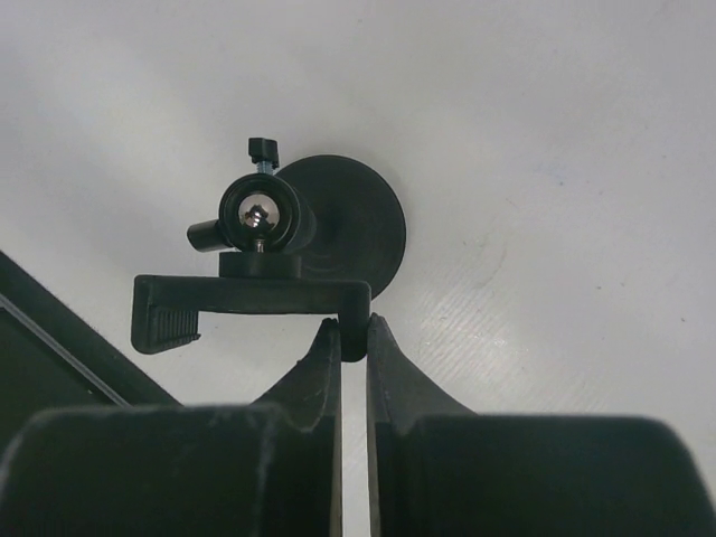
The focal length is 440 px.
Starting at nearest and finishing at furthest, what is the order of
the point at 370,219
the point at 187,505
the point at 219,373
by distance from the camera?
the point at 187,505 → the point at 370,219 → the point at 219,373

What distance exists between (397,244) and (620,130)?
0.175 meters

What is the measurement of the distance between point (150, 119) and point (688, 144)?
0.386m

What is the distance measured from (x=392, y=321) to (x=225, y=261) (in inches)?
7.59

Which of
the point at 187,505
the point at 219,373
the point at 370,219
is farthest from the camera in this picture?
the point at 219,373

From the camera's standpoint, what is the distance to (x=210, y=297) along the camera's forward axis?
0.433 ft

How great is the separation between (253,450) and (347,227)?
0.892ft

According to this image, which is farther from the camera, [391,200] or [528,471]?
[391,200]

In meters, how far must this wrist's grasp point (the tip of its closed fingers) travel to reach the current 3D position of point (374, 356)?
0.044

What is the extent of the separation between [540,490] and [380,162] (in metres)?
0.299

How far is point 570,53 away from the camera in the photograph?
304 millimetres

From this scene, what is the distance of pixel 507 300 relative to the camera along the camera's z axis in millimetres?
309

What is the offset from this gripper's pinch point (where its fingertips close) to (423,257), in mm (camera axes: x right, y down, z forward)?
(47, -29, 163)

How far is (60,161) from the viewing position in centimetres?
32.9

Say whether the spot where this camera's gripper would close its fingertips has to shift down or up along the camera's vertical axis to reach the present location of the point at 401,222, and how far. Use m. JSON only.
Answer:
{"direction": "up", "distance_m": 0.054}

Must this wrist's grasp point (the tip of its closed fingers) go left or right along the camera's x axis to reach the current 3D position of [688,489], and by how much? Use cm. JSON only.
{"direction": "right", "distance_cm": 2.5}

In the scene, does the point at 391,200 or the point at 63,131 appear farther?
the point at 63,131

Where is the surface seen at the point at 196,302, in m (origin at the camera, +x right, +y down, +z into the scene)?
(-0.049, 0.009, 0.132)

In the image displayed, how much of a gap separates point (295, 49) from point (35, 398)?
327 mm

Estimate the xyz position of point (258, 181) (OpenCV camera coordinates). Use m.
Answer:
(-0.031, -0.029, 0.136)

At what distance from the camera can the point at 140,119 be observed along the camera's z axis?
325 millimetres

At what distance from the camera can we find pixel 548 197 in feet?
1.005

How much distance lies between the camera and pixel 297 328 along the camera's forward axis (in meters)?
0.319

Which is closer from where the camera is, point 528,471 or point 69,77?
point 528,471

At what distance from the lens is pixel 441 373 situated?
312mm

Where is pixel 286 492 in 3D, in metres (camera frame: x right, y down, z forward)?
(-0.007, 0.021, 0.042)

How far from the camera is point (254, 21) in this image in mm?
318
